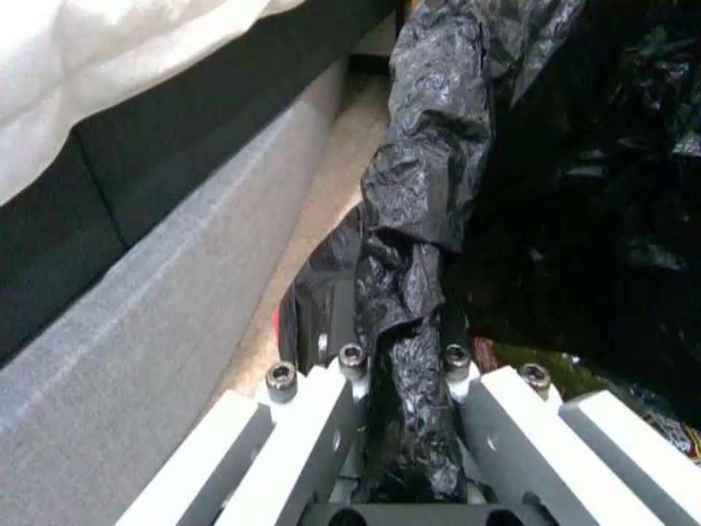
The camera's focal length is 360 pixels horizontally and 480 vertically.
Q: From where the camera stands, is point <410, 120> or point <90, 161> closer?
A: point <410, 120>
Q: Kindly provide the distance between point <158, 436> and point <55, 338>. (in millimeters)
A: 143 mm
Q: How far away from the viewer does point <74, 454> sit, in millimeters?
A: 315 mm
Q: What distance is point <189, 83> from the camera at, in millimeters?
A: 380 mm
Q: How far does the camera sit from point <158, 436>, in millimeters?
A: 400 mm
Q: Find the distance between point <205, 312> and the camera. (in millimeters)
A: 437 mm
Q: Point <90, 161> from point <74, 454>, distance, in millimeters?
A: 194 mm
Q: Checking: how far is point <55, 338> from my camera right now, in millimeters?
A: 301 mm
